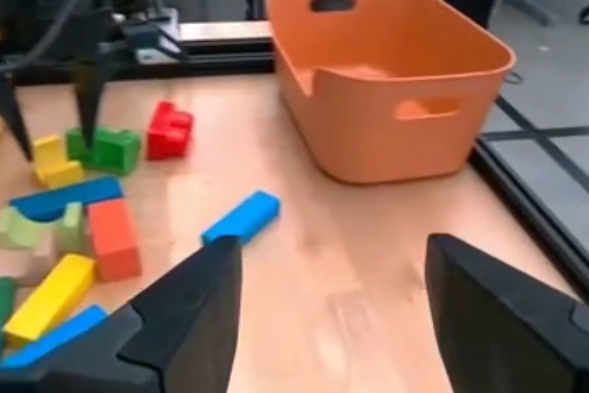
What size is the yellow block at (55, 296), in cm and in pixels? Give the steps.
True size: about 7.5 cm
Edges: (14, 345), (88, 259)
Apparent size = sqrt((88 - 14)^2 + (345 - 259)^2) = 113 px
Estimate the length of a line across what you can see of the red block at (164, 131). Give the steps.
True size: about 4.0 cm
Edges: (148, 130), (190, 133)
Apparent size = sqrt((190 - 148)^2 + (133 - 130)^2) = 42 px
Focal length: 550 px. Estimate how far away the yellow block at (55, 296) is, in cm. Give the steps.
Depth = focal length * true size / apparent size = 550 * 7.5 / 113 = 36.5 cm
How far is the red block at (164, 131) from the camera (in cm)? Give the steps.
Depth = focal length * true size / apparent size = 550 * 4.0 / 42 = 52.4 cm
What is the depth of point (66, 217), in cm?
41.9
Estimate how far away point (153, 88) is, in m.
0.663
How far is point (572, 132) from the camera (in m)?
2.196
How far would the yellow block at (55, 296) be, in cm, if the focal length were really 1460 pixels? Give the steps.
Depth = focal length * true size / apparent size = 1460 * 7.5 / 113 = 96.9 cm
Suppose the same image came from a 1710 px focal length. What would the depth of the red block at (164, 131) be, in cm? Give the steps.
Depth = focal length * true size / apparent size = 1710 * 4.0 / 42 = 162.9 cm
